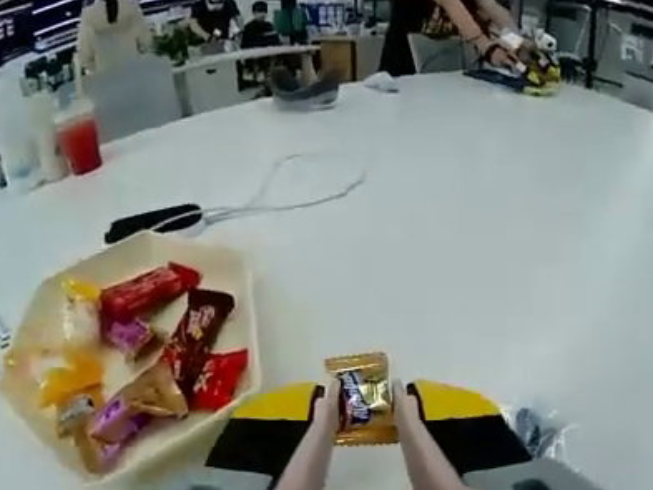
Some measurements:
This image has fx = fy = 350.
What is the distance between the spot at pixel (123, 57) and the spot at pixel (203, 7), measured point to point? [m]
Approx. 2.106 metres.

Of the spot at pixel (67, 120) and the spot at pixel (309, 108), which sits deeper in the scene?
The spot at pixel (309, 108).

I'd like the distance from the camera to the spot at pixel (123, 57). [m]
Approx. 1.532 metres.

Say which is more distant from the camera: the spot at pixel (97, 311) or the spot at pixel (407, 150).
The spot at pixel (407, 150).

